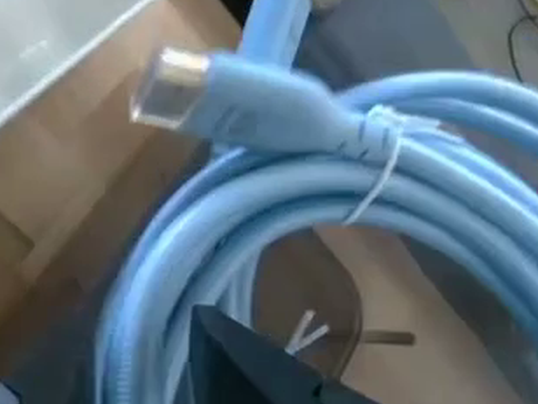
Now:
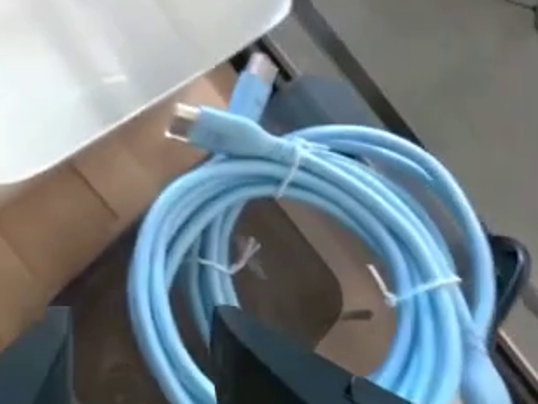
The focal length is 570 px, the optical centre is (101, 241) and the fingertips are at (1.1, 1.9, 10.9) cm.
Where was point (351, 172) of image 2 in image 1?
[478, 168]
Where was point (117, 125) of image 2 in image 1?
[27, 102]
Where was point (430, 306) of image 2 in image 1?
out of view
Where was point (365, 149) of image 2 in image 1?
[476, 115]
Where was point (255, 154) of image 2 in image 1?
[313, 148]
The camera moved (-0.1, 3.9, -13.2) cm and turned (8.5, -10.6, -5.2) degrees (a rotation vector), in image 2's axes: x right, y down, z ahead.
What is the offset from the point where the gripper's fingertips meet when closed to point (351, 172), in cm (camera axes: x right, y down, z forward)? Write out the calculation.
Match in image 1: (478, 168)
Lens distortion: small
With the camera's turn undone = (478, 168) rotated by (-8.5, 10.6, 5.2) degrees = (653, 293)
Shift in x = 653 - 351 = 302 px
Pixels from centre = 653 - 101 = 552 px
Depth = (focal length * move right - pixels from centre * move ahead) / shift = (570 * (-0.1) - 552 * (-13.2)) / 302 = (-57 - (-7286.4)) / 302 = 7229.4 / 302 = 23.9 cm
Right of the camera = (x - centre x) * depth / focal length = (351 - 101) * 23.9 / 570 = 10.5 cm
Down from the camera = (y - centre y) * depth / focal length = (172 - 241) * 23.9 / 570 = -2.9 cm
Offset = (right, down, depth) - fingertips = (10.5, -2.9, 23.9) - (1.1, 1.9, 10.9) = (9.4, -4.8, 13.0) cm
Would closing now pinch that exact spot? no
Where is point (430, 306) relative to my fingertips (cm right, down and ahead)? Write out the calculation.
Match in image 1: out of view, so can't triangulate
Depth ≈ 22.2 cm
Right of the camera ≈ 13.0 cm
Down from the camera ≈ 2.6 cm
Offset = (right, down, depth) - fingertips = (13.0, 2.6, 22.2) - (1.1, 1.9, 10.9) = (11.9, 0.7, 11.3) cm
Would closing now pinch that exact spot? no
